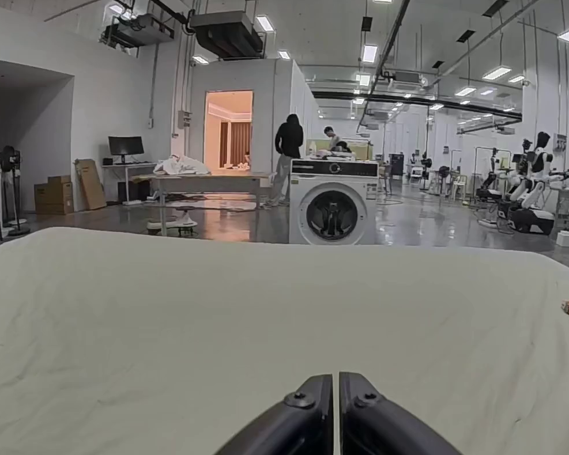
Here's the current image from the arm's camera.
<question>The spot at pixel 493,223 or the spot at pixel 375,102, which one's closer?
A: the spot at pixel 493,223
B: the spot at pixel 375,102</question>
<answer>A</answer>
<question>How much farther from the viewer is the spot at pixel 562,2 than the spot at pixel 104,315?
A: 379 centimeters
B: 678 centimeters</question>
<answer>A</answer>
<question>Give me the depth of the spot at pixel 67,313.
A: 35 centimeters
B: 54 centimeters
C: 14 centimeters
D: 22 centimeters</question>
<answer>B</answer>
